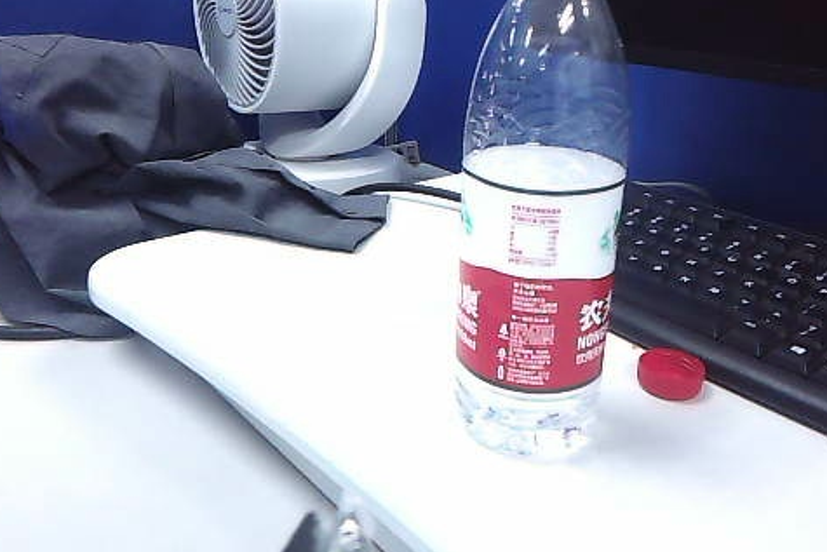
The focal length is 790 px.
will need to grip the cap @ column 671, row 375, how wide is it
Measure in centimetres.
3.2 centimetres, roughly.
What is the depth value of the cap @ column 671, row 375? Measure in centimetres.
39.6 centimetres.
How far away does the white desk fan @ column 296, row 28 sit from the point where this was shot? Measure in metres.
The depth is 0.683 metres.
